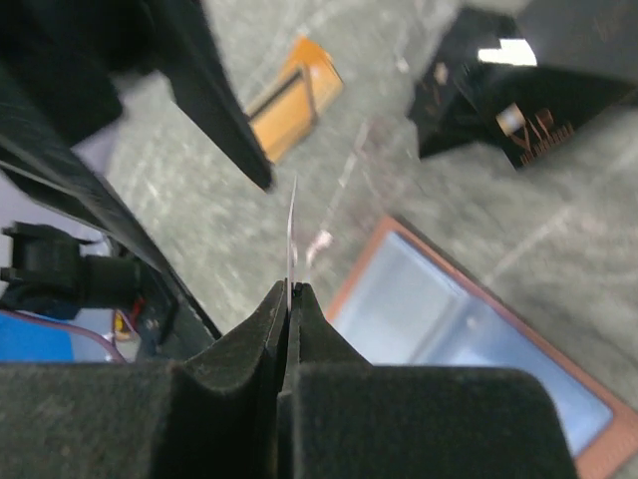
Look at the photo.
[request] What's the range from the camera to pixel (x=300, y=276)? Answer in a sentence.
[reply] The distance between the lens and pixel (x=300, y=276) is 32 centimetres.
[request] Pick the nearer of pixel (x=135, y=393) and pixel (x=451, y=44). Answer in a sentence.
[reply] Pixel (x=135, y=393) and pixel (x=451, y=44) differ in depth, and the closer of them is pixel (x=135, y=393).
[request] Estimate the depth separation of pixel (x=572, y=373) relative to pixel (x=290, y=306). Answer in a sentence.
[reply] Along the optical axis, pixel (x=572, y=373) lies beyond pixel (x=290, y=306) by 7 centimetres.
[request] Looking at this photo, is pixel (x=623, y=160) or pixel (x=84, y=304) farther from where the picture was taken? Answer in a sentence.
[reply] Comparing pixel (x=623, y=160) with pixel (x=84, y=304), the object at greater depth is pixel (x=84, y=304).
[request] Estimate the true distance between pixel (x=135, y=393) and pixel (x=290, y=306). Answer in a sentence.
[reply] distance from pixel (x=135, y=393) to pixel (x=290, y=306) is roughly 9 centimetres
